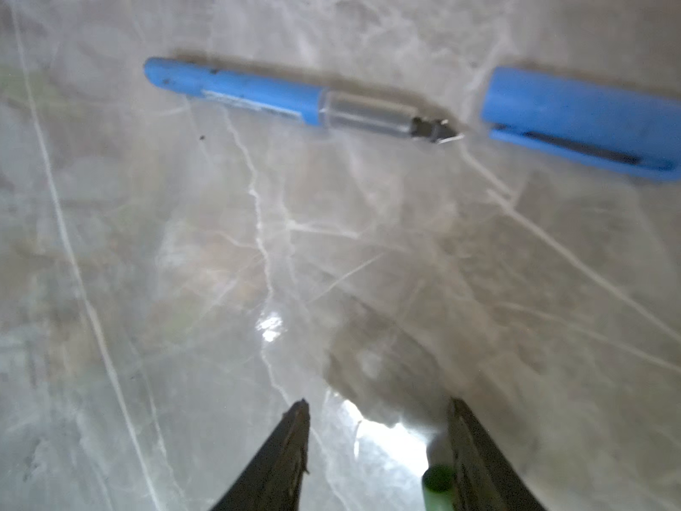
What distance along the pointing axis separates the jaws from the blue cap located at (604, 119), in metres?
0.017
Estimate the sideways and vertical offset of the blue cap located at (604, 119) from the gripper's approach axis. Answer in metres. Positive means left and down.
-0.057, -0.084
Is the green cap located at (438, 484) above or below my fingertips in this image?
below
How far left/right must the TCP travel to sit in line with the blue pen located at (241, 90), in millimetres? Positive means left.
48
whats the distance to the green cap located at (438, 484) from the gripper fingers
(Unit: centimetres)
3.1
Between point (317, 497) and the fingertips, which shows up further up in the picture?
the fingertips
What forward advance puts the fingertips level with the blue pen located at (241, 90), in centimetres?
5.0
